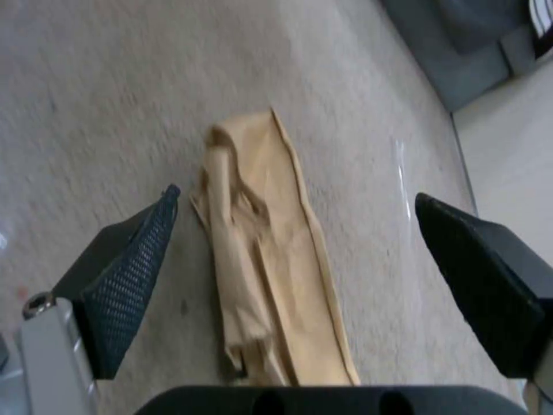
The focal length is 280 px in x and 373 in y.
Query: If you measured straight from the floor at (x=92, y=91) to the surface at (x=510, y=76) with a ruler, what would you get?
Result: 102.2 centimetres
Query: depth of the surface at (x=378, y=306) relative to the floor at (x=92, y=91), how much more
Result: 14.8 centimetres behind.
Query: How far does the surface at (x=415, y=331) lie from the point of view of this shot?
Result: The depth is 36.0 centimetres.
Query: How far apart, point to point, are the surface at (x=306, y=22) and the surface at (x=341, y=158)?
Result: Somewhere around 16.4 centimetres.
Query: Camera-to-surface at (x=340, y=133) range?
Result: 38.0 centimetres.
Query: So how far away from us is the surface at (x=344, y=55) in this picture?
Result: It's 46.5 centimetres away.
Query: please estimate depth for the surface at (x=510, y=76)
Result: Roughly 79.6 centimetres from the viewpoint.
